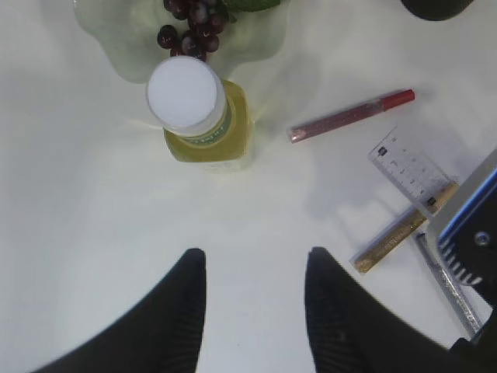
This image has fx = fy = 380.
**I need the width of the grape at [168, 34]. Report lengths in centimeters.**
1.9cm

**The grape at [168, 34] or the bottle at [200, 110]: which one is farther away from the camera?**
The grape

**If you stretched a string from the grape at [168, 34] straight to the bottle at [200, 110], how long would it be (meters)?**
0.216m

